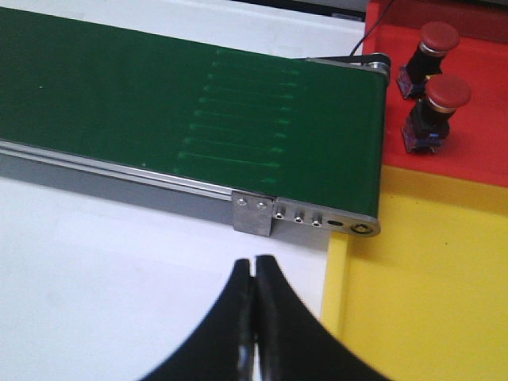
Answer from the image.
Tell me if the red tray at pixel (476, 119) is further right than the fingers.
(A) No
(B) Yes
B
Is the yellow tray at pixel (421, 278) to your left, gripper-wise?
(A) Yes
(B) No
B
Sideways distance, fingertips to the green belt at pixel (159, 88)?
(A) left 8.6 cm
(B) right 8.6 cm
A
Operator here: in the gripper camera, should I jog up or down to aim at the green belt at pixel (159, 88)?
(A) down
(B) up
B
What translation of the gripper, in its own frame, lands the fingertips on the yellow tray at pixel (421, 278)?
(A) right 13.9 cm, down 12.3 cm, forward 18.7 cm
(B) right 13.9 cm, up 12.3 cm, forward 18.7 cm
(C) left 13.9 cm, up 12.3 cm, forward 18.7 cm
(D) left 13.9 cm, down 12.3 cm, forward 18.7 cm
A
